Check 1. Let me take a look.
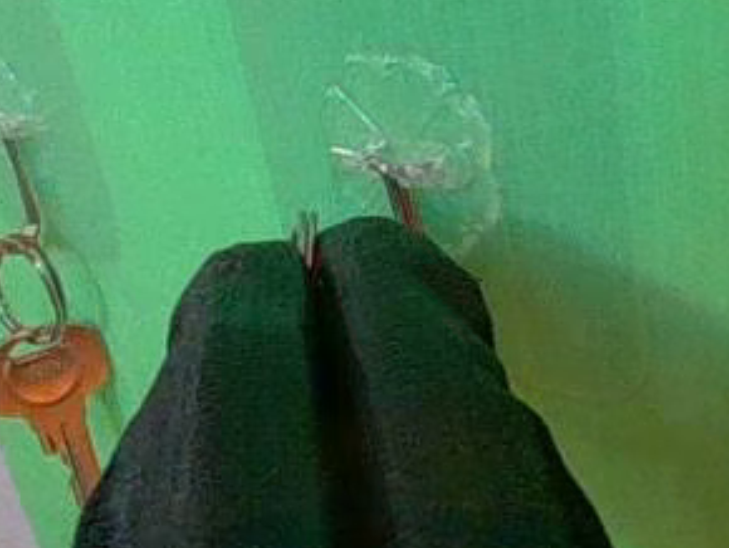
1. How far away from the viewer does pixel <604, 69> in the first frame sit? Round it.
0.09 m.
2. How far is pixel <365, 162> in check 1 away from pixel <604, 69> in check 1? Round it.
Just about 0.03 m.
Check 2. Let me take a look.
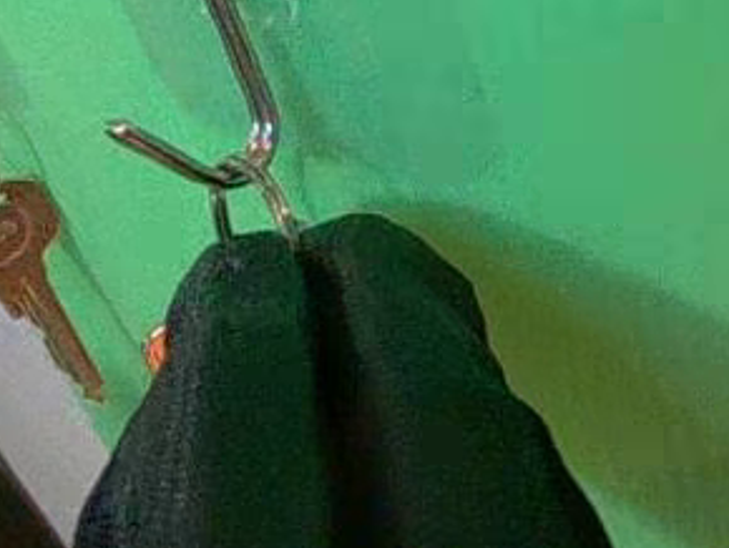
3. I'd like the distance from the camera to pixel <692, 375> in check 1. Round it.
The depth is 0.10 m.
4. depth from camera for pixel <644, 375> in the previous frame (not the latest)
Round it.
It's roughly 0.11 m from the lens.
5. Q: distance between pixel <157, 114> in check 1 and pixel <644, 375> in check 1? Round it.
I get 0.08 m.
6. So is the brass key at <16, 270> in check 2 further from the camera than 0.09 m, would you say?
yes
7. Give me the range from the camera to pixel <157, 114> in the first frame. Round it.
The camera is 0.15 m from pixel <157, 114> in the first frame.
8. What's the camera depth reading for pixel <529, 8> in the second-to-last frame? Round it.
Estimated at 0.10 m.
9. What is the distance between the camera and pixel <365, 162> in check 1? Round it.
Somewhere near 0.12 m.
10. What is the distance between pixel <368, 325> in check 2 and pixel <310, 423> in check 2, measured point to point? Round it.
They're about 0.01 m apart.
